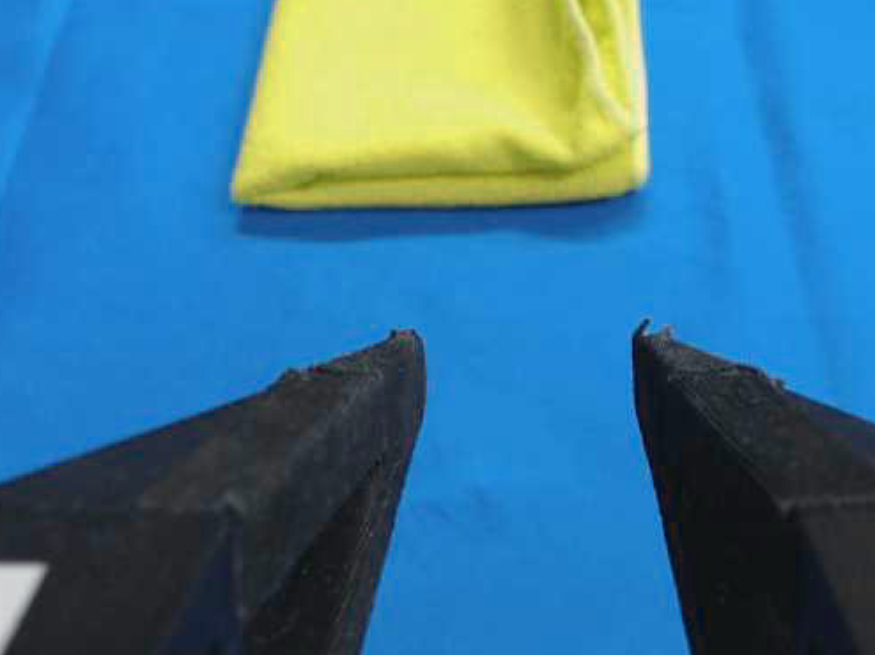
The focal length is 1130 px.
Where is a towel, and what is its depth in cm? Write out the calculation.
Position in the image: (452, 62)
Opposite edges: (263, 55), (642, 52)
Apparent span = √((642 − 263)² + (55 − 52)²) = 379 px
Physical span ≈ 13.8 cm
Distance = focal length × physical span ÷ apparent span = 1130 × 13.8 ÷ 379 = 41.1 cm
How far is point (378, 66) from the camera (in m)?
0.403
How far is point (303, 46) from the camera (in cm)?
41.0
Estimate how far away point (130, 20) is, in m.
0.461
